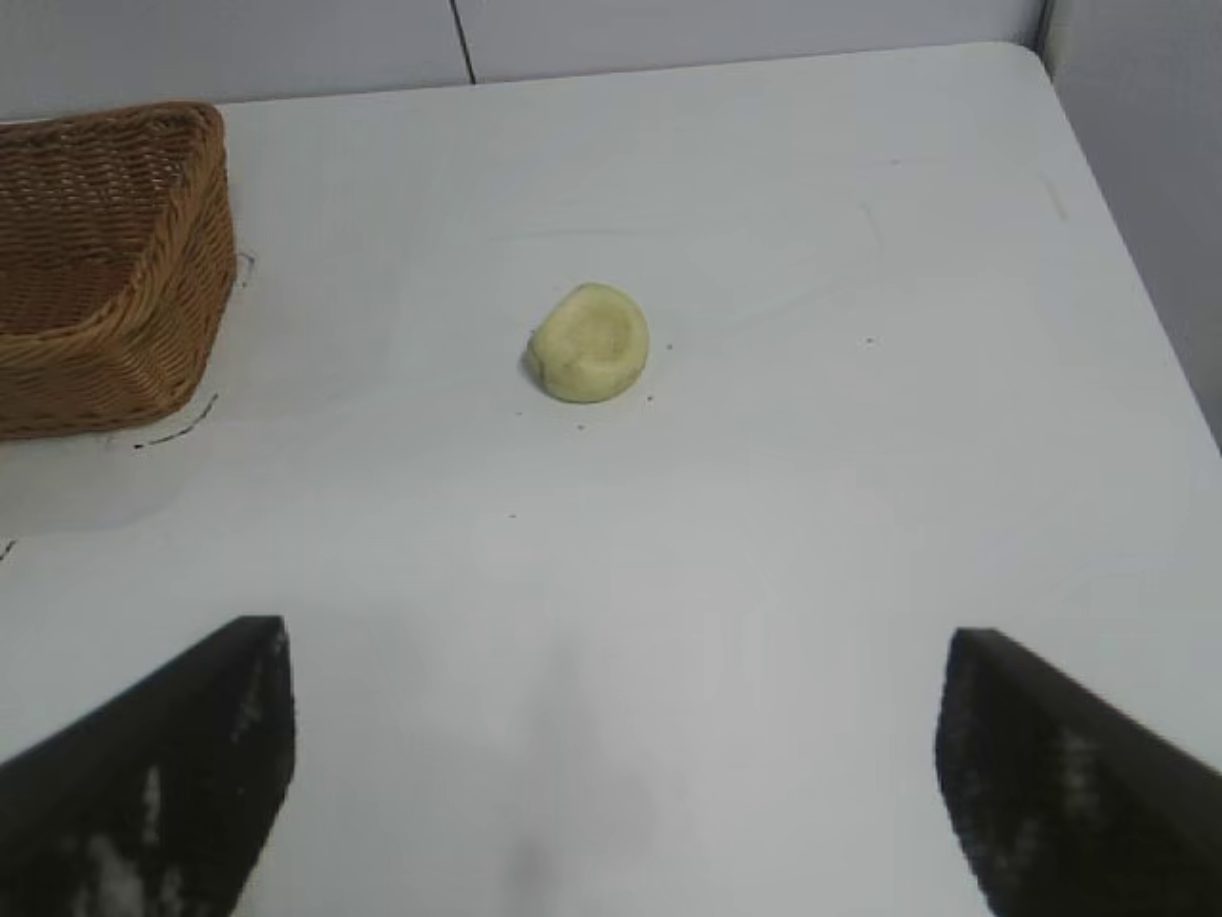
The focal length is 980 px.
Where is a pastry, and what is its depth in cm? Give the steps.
Location: (589, 342)
Edges: (546, 394), (637, 303)
Apparent span = sqrt((637 - 546)^2 + (394 - 303)^2) = 129 px
Physical span ≈ 6.3 cm
Depth = focal length * physical span / apparent span = 980 * 6.3 / 129 = 47.9 cm
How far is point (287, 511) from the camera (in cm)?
45.5
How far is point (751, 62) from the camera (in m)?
0.691
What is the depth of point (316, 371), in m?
0.520
